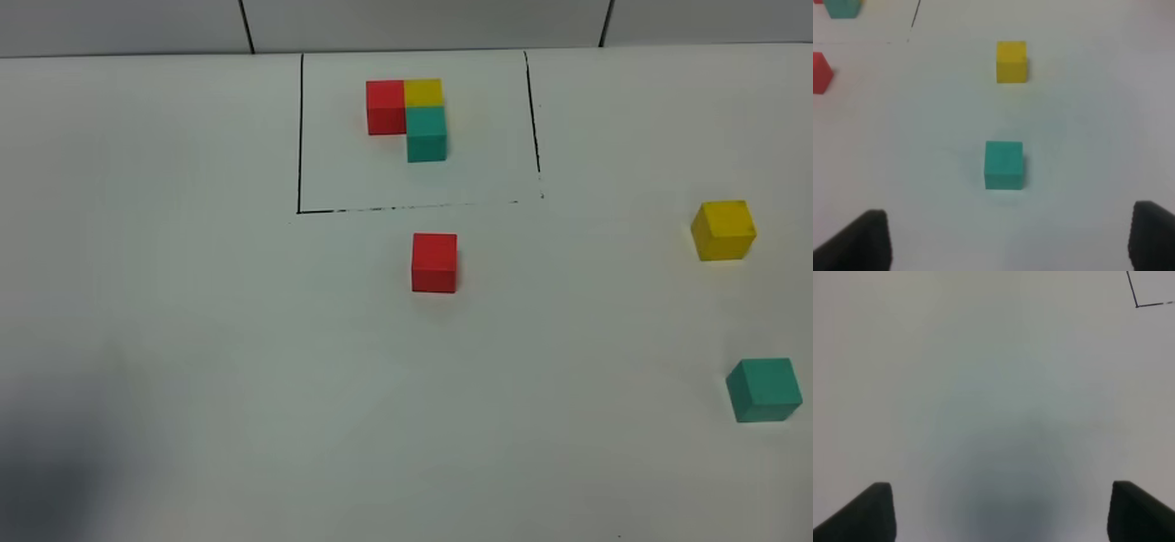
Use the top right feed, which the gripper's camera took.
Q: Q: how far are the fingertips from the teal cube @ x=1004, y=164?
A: roughly 23.9 cm
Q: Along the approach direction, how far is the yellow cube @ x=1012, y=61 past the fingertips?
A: roughly 34.8 cm
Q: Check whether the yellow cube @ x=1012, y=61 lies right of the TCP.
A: yes
